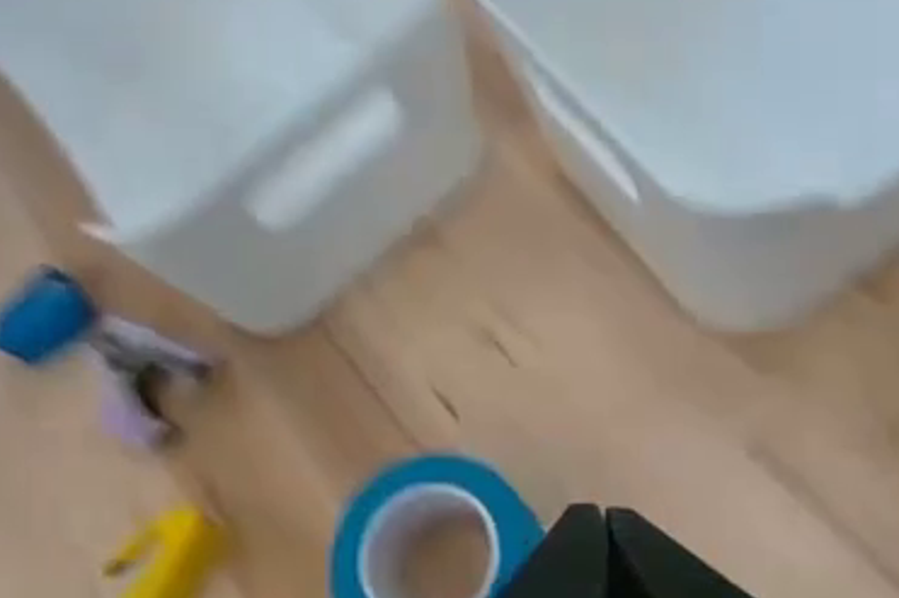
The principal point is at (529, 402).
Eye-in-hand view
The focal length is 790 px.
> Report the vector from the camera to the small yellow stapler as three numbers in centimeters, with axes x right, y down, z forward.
(-11.5, 4.4, 25.9)
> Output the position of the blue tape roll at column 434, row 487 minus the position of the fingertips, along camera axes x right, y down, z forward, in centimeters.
(-4.0, 0.6, 13.0)
